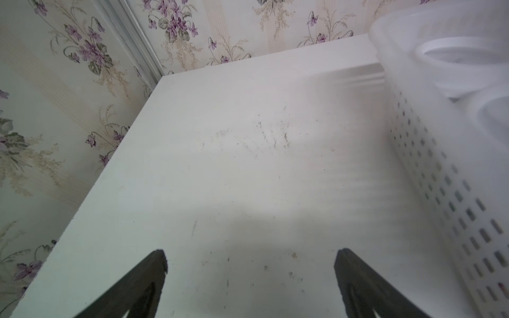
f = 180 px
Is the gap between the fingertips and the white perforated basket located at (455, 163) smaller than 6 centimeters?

No.

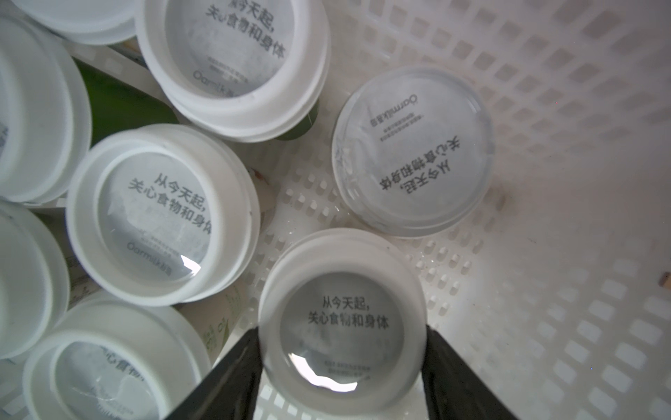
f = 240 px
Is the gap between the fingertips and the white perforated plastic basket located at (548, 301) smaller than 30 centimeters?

Yes.

